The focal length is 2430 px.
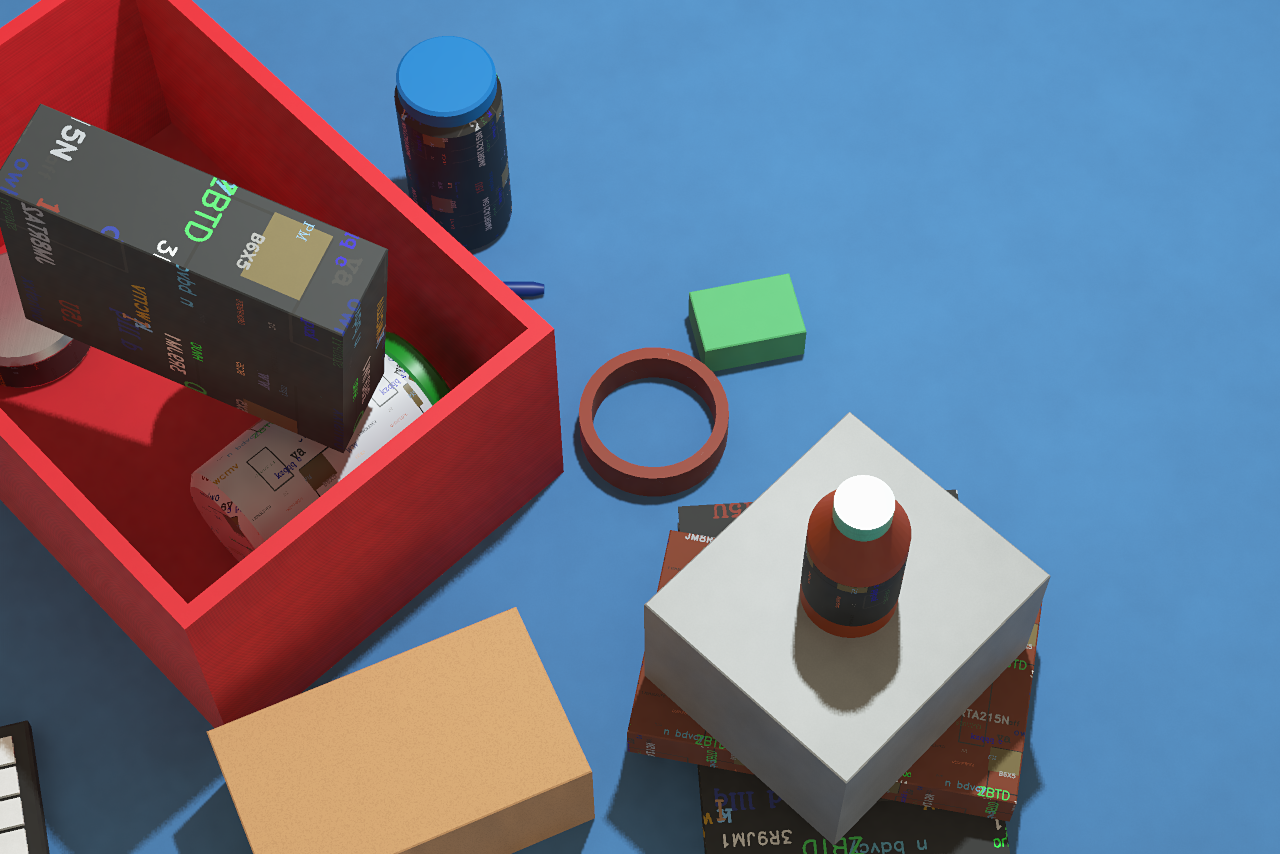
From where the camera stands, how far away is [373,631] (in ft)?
4.710

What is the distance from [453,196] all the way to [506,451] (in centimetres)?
19.0

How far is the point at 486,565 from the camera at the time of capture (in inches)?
57.35

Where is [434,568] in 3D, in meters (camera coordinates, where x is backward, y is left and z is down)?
(-1.440, 0.122, 0.084)

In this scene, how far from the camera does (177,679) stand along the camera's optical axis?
1.394 m

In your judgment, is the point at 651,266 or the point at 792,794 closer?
the point at 792,794

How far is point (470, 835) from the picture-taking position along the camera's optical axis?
1317mm

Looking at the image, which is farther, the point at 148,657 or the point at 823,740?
the point at 148,657

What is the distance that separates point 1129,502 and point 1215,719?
0.146m

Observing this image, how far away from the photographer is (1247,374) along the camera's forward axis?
1518 mm

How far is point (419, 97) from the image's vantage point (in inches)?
56.63

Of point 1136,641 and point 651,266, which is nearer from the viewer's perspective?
point 1136,641

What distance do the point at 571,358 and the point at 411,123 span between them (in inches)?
7.19

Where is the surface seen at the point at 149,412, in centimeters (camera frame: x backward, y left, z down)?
(-150.4, 30.4, -0.9)

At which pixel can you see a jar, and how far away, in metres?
(455, 138), 1.450 metres

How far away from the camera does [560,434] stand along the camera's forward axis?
144.4 cm

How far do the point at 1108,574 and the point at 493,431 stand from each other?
0.382 m

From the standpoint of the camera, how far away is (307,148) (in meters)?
1.428
